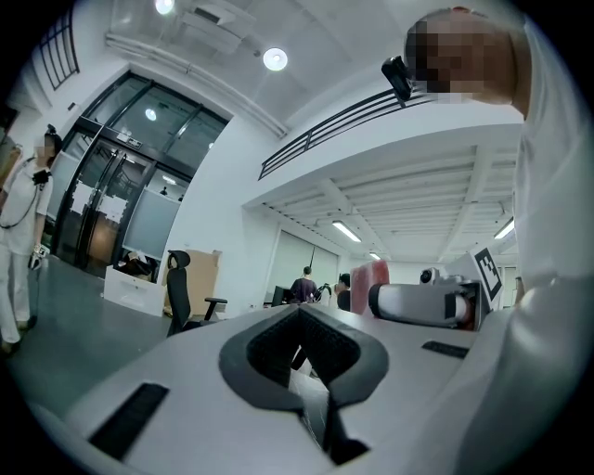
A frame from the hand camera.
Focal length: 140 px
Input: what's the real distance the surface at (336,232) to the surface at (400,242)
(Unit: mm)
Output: about 2009 mm
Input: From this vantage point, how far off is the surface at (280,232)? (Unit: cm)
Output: about 408.5 cm
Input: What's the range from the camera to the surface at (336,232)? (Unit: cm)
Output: about 430.4 cm
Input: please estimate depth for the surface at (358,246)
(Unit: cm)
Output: about 517.5 cm
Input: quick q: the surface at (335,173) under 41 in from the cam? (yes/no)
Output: no
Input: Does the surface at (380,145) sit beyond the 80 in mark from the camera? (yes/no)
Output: no
